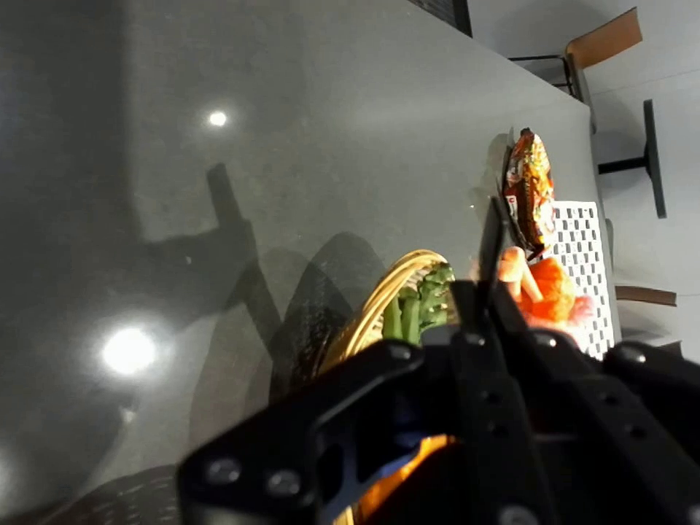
Which is farther away in this picture, pixel 152,305 or pixel 40,415? Tell me briefly.
Answer: From the camera's viewpoint, the farther of pixel 152,305 and pixel 40,415 is pixel 152,305.
How far into the scene is pixel 553,337, counting from the camera? Tell me briefly.
Answer: The distance from the camera to pixel 553,337 is 12.6 centimeters.
Find the depth of pixel 386,333. Tell me briefly.
Answer: Looking through the camera, pixel 386,333 is about 27.2 centimeters away.
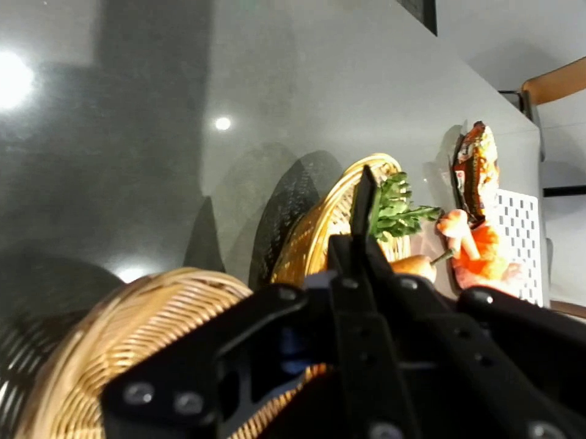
Which is farther away in this picture, pixel 158,246 or pixel 90,401? Tell me briefly.
Answer: From the camera's viewpoint, the farther of pixel 158,246 and pixel 90,401 is pixel 158,246.
How far into the scene is pixel 496,50, counting from the camera? Tell me briefly.
Answer: The distance from the camera to pixel 496,50 is 321.1 centimeters.
Find the depth of pixel 24,136. Tell me briefly.
Answer: Looking through the camera, pixel 24,136 is about 19.5 centimeters away.
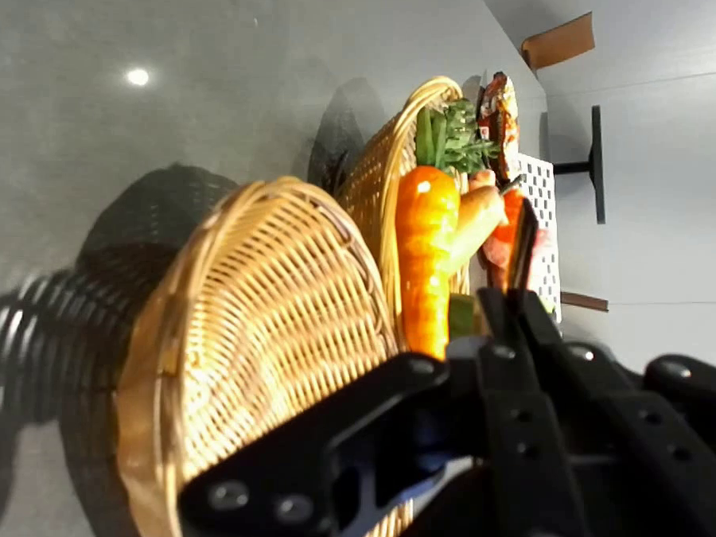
Which is farther away in this picture, pixel 259,164 or pixel 153,233? Tell me briefly.
Answer: From the camera's viewpoint, the farther of pixel 259,164 and pixel 153,233 is pixel 259,164.
How far into the scene is pixel 663,272, counting from the camera? Tell me briefly.
Answer: The distance from the camera to pixel 663,272 is 301.8 centimeters.
Find the depth of pixel 29,337. Tell me briefly.
Answer: Looking through the camera, pixel 29,337 is about 18.8 centimeters away.
